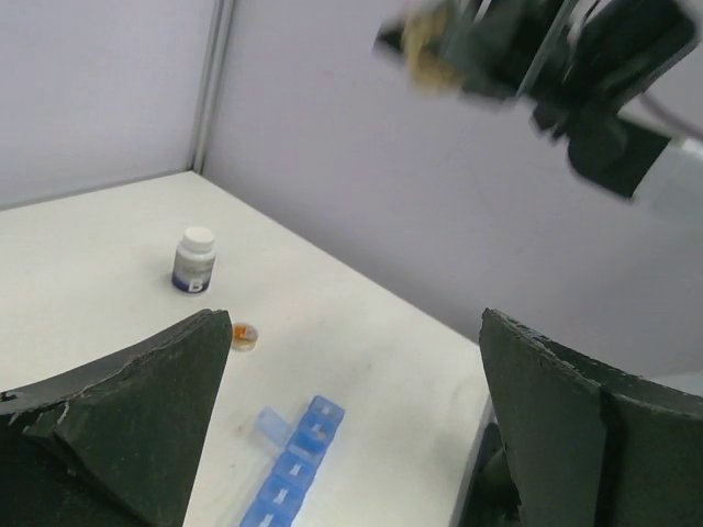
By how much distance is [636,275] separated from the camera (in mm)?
643

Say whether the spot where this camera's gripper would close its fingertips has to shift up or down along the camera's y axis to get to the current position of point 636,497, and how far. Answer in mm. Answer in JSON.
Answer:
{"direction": "down", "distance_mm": 18}

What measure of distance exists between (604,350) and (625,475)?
744 millimetres

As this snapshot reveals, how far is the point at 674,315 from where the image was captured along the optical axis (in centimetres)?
64.0

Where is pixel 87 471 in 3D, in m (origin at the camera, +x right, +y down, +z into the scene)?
(-0.045, 0.035, 0.073)

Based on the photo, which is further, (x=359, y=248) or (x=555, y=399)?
(x=359, y=248)

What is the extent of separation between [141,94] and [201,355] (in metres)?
0.741

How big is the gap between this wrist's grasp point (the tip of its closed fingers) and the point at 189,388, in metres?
0.057

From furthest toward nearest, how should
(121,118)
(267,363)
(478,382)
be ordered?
(121,118) > (478,382) > (267,363)

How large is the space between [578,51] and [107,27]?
619 millimetres

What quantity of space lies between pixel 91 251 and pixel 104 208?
0.121m

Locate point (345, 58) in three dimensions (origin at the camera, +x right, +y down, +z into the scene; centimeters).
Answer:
(-1.1, -35.2, 72.1)

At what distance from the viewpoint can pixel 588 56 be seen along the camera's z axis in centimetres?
33.8

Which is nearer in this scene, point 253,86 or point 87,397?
point 87,397

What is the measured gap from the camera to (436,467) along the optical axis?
506 millimetres

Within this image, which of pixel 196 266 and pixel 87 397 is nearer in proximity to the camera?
pixel 87 397

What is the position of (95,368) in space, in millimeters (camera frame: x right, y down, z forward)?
(-55, 22, 91)

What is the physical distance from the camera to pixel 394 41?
1.007ft

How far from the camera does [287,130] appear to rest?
81.5 centimetres

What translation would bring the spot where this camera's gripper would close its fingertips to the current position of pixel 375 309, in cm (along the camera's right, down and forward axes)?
(3.8, 5.1, 57.0)

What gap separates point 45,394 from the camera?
0.073 meters

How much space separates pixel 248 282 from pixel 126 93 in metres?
0.371

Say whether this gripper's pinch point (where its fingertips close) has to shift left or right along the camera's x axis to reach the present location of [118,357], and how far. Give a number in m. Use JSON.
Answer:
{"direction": "left", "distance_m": 0.053}

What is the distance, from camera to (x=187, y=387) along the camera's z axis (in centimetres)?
11.4

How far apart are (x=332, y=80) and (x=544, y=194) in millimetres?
401

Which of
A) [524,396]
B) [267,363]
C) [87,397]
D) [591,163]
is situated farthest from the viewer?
[267,363]

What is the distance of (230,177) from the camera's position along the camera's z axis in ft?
2.985
